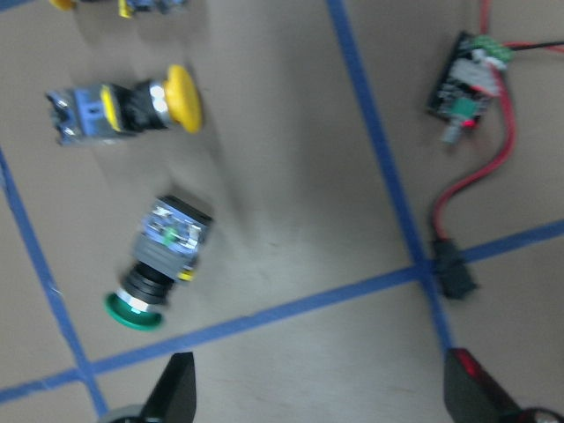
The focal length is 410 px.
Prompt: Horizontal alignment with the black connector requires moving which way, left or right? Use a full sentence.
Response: The side of the gripper that the black connector is on is the right.

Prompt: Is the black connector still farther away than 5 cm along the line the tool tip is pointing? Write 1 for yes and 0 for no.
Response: 1

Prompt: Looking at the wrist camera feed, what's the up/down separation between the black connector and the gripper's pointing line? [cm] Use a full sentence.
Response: The up/down offset of the black connector from the tool axis, in the gripper's own frame, is 0.7 cm up.

